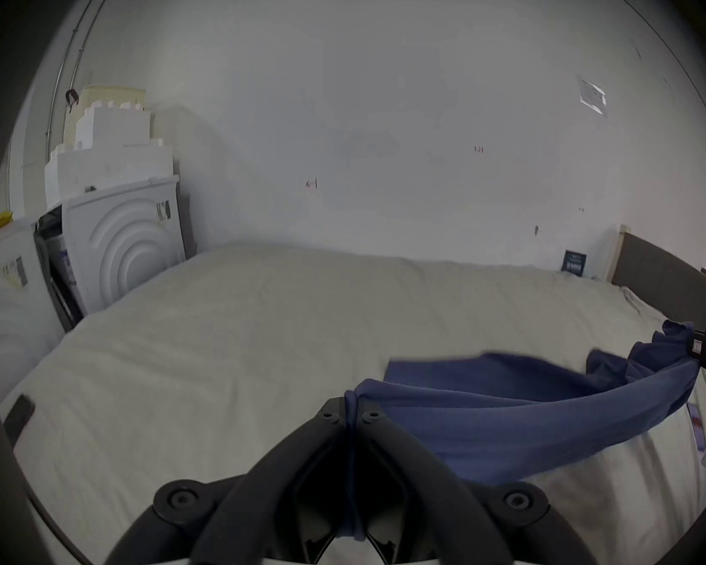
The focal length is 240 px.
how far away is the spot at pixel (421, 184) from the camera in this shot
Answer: 858 millimetres
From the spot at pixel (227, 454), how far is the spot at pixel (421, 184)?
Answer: 955 millimetres
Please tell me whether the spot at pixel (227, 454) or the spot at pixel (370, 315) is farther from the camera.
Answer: The spot at pixel (370, 315)
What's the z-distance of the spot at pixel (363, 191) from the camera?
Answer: 894 millimetres
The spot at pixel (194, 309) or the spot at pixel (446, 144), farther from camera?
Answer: The spot at pixel (446, 144)
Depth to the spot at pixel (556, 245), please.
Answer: 873 millimetres
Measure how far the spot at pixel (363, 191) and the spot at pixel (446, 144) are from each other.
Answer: 379 millimetres
